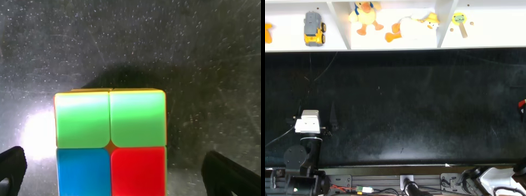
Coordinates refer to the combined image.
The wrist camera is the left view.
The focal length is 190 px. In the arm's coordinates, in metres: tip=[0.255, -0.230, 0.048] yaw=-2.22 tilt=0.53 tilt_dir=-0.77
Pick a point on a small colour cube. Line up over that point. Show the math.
Small colour cube: at (110, 141)
Going straight down, the gripper lands at: (115, 150)
Gap right in the picture ≈ -0.003 m
Gap up in the picture ≈ 0.007 m
Picture right, in the arm's axes = (cos(yaw), sin(yaw)) = (cos(-2.22), sin(-2.22)) = (-0.605, -0.797)
Picture up, in the arm's axes = (-sin(yaw), cos(yaw)) = (0.797, -0.605)
Move = gap right × picture right + gap up × picture up = -0.003 × (-0.605, -0.797) + 0.007 × (0.797, -0.605) = (0.007, -0.002) m
Target = tip + move = (0.255, -0.230) + (0.007, -0.002) = (0.262, -0.232) m
Distance to move = √(0.007² + (-0.002)²) = 0.007 m
Lined up already (within 0.02 m)? 0.007 < 0.02, so yes
